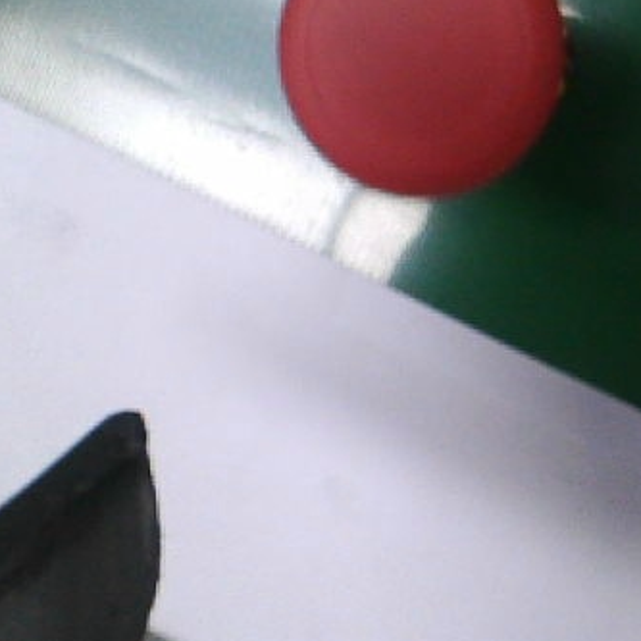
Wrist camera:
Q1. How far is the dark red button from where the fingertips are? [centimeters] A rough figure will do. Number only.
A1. 5

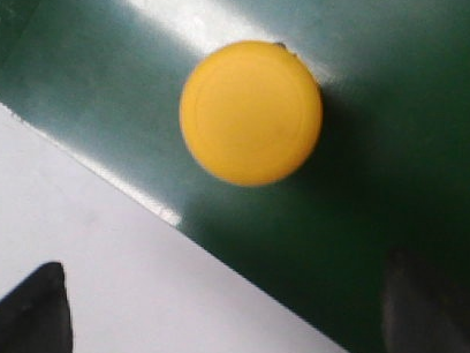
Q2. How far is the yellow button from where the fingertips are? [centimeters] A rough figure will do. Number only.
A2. 5

